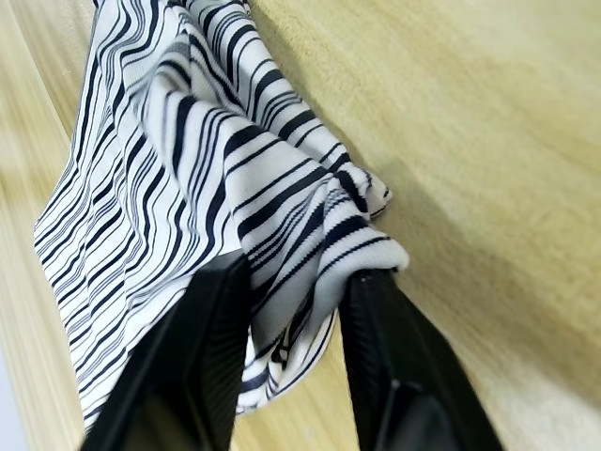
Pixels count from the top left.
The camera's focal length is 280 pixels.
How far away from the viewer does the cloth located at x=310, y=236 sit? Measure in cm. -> The camera is 8.5 cm from the cloth located at x=310, y=236.
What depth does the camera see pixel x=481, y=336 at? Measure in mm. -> Roughly 90 mm.
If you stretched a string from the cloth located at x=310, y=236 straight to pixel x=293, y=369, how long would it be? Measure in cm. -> Approximately 5.0 cm.
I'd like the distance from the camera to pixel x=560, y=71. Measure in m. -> Somewhere near 0.078 m.
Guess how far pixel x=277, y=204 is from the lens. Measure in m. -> 0.093 m from the camera.
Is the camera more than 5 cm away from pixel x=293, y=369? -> Yep.
